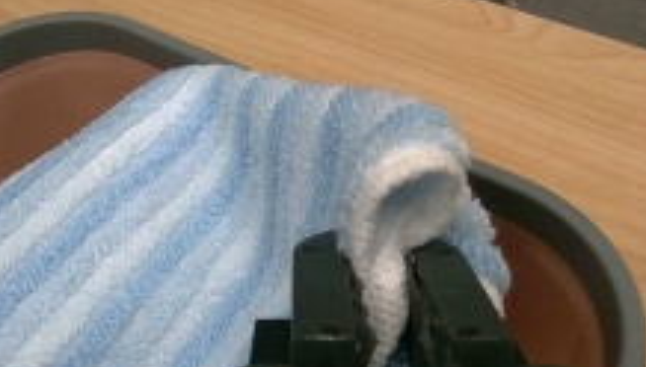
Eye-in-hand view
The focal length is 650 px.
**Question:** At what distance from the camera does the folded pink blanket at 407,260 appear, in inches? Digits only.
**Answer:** Can't see any folded pink blanket.

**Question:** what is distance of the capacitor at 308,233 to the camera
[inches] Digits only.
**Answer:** Capacitor not found.

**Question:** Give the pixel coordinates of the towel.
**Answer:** 137,258

